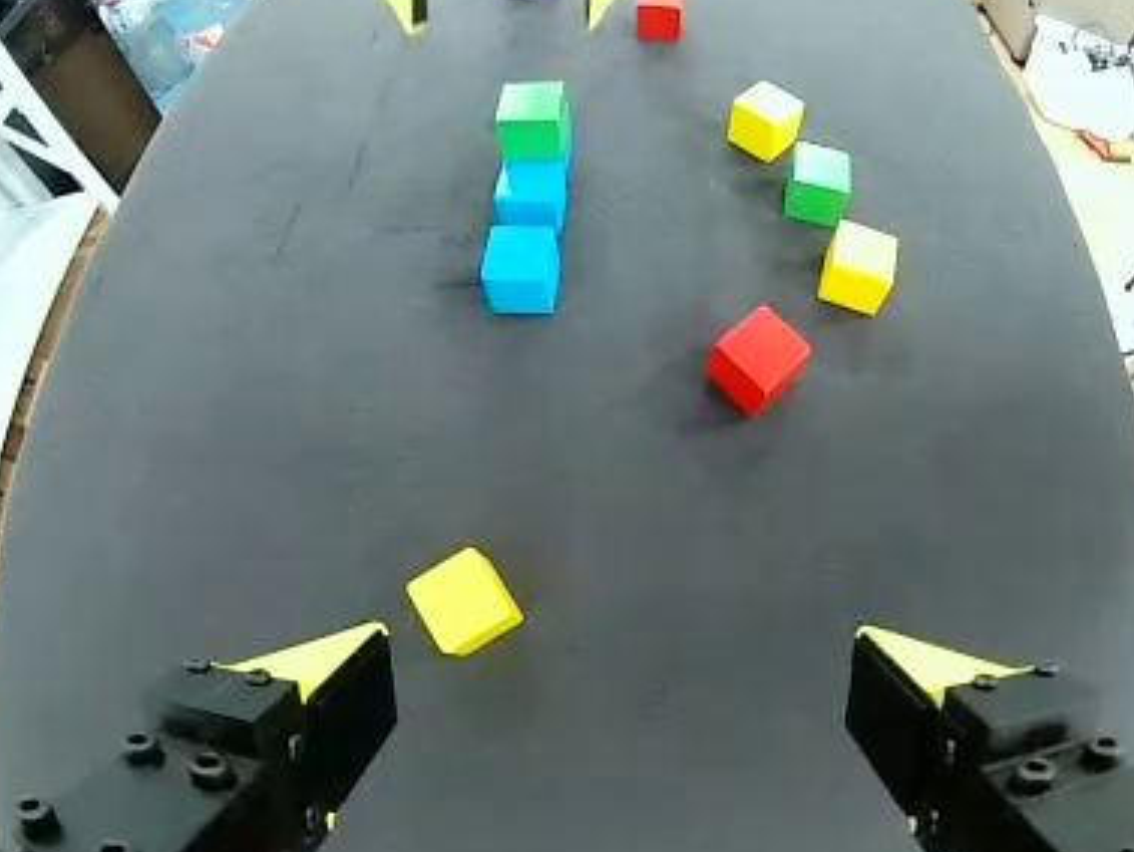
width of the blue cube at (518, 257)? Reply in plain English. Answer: Approximately 1.4 inches.
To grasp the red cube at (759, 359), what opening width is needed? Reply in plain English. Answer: My estimate is 1.5 inches.
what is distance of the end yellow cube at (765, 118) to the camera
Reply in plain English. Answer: Roughly 12.4 inches.
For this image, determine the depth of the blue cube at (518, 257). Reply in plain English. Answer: Approximately 11.0 inches.
